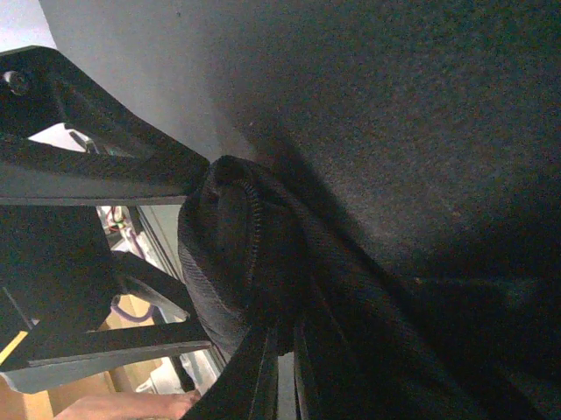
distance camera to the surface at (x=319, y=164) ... 3.0 in
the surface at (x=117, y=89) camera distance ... 9.4 in
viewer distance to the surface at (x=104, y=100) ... 4.2 in
